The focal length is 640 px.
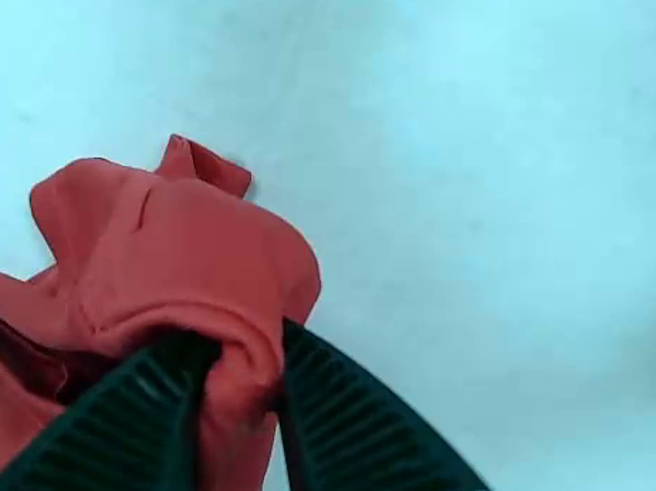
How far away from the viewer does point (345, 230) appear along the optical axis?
0.815 feet

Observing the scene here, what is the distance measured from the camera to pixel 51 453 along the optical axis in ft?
0.287

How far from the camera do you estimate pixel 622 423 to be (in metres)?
0.251

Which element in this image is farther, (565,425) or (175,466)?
(565,425)

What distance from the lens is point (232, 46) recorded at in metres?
0.239

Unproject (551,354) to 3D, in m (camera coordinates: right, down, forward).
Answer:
(0.084, 0.041, 0.250)

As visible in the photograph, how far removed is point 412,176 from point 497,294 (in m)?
0.055

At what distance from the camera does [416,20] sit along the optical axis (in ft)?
0.764

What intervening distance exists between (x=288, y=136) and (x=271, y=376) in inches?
5.61

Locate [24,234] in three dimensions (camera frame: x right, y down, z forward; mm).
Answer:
(-126, -4, 260)

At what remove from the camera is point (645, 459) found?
0.830 ft

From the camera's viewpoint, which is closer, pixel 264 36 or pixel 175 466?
pixel 175 466

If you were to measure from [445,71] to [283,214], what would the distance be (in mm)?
80

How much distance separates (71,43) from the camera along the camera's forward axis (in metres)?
0.244

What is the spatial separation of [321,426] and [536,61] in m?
0.178

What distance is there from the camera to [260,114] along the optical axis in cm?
24.3

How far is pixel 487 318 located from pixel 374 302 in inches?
1.69

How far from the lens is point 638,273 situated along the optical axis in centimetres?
24.2

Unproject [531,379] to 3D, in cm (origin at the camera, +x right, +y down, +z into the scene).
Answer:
(7.7, 5.1, 25.2)

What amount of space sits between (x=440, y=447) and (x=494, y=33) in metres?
0.178

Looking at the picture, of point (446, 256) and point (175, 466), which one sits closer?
point (175, 466)
